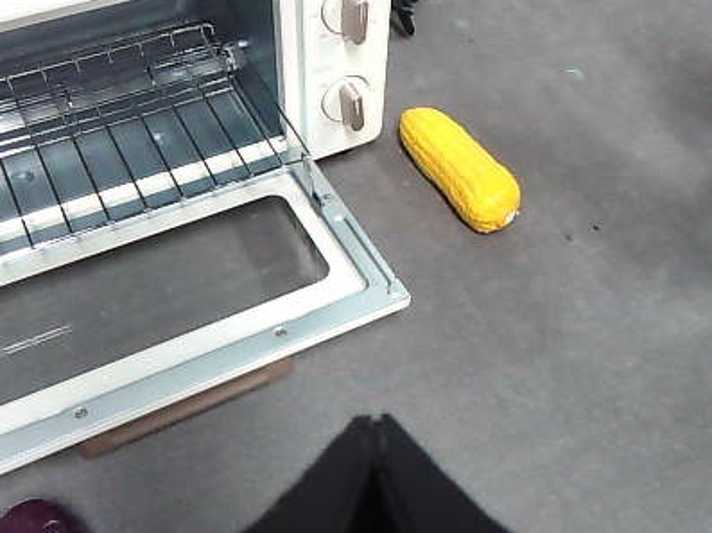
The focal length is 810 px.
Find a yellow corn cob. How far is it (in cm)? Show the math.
Location: (472, 178)
Edges: (437, 186), (479, 144)
Span in pixels = √((479 − 437)² + (186 − 144)²) = 59 px
True span ≈ 4.4 cm
Distance = focal length × true span ÷ span in pixels = 810 × 4.4 ÷ 59 = 60.4 cm
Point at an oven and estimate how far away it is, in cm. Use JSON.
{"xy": [74, 101], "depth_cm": 61.8}
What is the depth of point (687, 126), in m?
0.69
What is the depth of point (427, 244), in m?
0.60
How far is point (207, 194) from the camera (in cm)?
56.4
